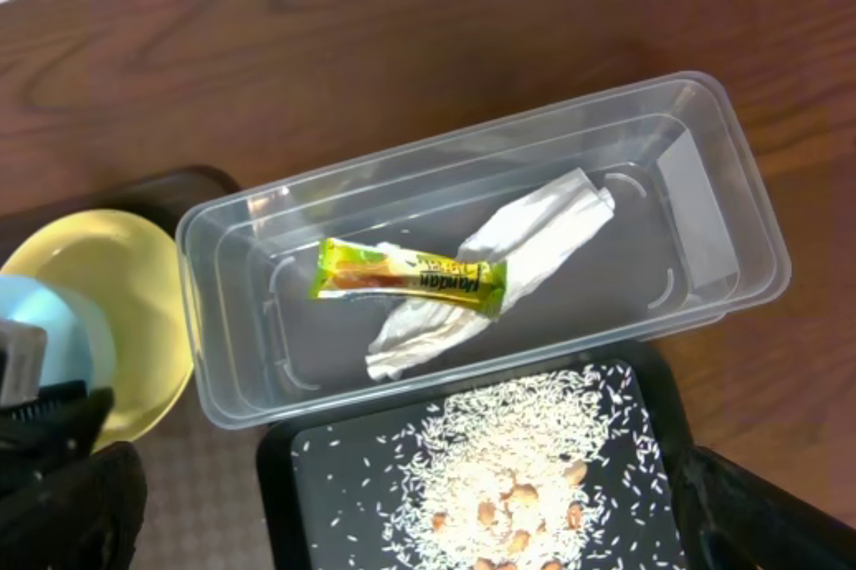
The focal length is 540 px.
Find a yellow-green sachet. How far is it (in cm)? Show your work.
Position in the image: (407, 271)
Opposite edges: (317, 267), (504, 285)
Apparent size = √((504 − 317)² + (285 − 267)²) = 188 px
Real size ≈ 13.0 cm
Depth = focal length × real size ÷ apparent size = 540 × 13.0 ÷ 188 = 37.3 cm
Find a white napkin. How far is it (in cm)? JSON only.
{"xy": [541, 232], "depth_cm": 35.9}
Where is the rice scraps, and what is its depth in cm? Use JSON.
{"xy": [521, 479], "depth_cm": 35.9}
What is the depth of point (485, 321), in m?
0.358
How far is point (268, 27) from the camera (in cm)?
44.8
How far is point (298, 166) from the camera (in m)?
0.423
